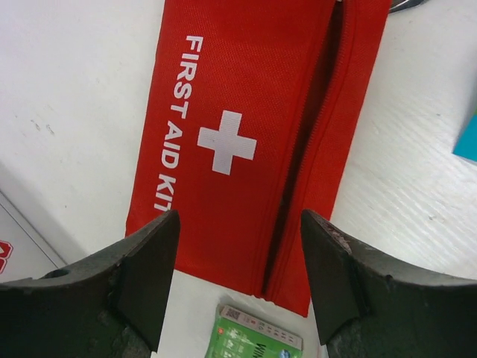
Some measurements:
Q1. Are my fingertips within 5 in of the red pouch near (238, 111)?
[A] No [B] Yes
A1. [B]

